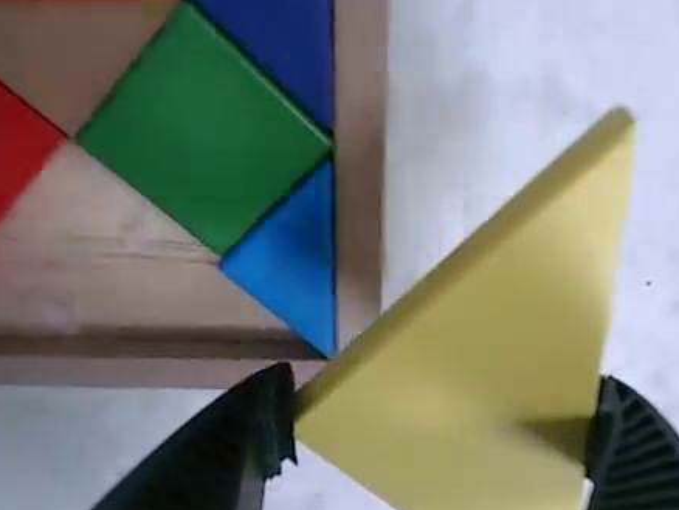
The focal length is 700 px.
**Question:** How far does the camera sit from the point at 197,361, in cm?
**Answer:** Approximately 16.1 cm.

**Question:** What's the distance to the point at 372,286 from the camera position, in cm?
**Answer:** Approximately 14.7 cm.

**Question:** How far does the green square located at 202,134 lie from the point of view of this shot, in cm?
**Answer:** Approximately 13.0 cm.

**Question:** How far would I have to move to get from the green square located at 202,134 to the yellow triangle located at 504,371 in a straight line, in cm?
**Answer:** Approximately 6.8 cm.

**Question:** Give me the range from the camera to the yellow triangle located at 504,371. I need it in cm.
**Answer:** Approximately 11.1 cm.

